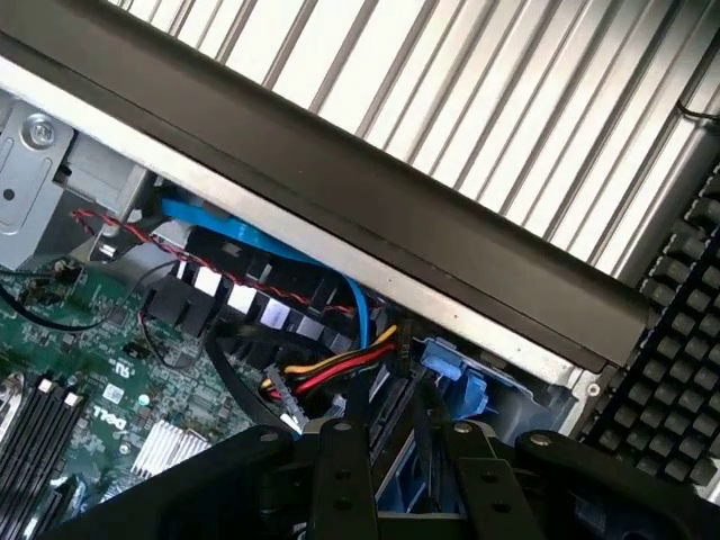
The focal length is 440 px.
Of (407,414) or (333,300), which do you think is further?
(333,300)

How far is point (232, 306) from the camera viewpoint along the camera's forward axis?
24.4 cm

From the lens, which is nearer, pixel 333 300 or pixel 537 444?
pixel 537 444

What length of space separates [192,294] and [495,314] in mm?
162

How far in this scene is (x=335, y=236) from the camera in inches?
6.56

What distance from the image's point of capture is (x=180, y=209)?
7.24 inches

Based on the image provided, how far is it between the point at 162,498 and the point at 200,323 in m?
0.176

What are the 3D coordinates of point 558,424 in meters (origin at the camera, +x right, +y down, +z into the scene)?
(0.080, 0.060, 0.177)

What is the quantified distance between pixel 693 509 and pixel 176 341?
0.315m

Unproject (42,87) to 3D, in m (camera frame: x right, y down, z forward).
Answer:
(-0.118, -0.070, 0.163)

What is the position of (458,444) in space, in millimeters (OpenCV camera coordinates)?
(23, 39, 101)

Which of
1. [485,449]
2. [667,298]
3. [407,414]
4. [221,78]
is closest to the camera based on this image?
[485,449]

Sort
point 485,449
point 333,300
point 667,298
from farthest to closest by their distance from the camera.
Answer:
point 667,298 > point 333,300 > point 485,449

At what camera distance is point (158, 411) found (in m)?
0.329

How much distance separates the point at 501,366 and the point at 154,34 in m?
0.186

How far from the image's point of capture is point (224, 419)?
0.329 meters

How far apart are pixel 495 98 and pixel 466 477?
1.035 ft

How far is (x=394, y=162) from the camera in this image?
17.0 cm

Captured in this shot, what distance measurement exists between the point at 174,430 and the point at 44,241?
161 mm

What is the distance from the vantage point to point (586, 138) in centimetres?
33.7

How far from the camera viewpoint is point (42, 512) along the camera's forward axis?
1.086 ft

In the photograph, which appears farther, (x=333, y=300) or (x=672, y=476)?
(x=672, y=476)

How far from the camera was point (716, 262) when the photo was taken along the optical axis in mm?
309
